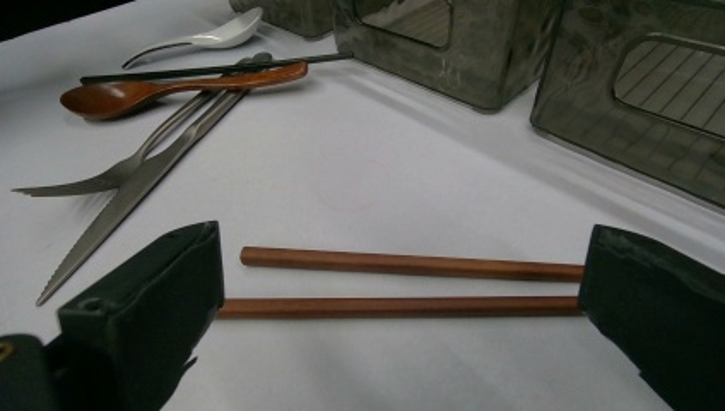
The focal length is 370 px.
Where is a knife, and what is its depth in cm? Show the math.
Position in the image: (147, 175)
Opposite edges: (52, 276), (230, 91)
Span in the image = sqrt((230 - 52)**2 + (276 - 91)**2) = 257 px
Actual span ~ 15.6 cm
Distance = focal length * actual span / span in the image = 370 * 15.6 / 257 = 22.5 cm
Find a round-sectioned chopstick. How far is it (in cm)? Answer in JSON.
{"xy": [255, 256], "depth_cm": 16.7}
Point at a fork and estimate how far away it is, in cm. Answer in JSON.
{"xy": [106, 182], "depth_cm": 21.7}
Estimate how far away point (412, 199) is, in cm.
18.5
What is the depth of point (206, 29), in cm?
37.3
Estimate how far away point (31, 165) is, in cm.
24.4
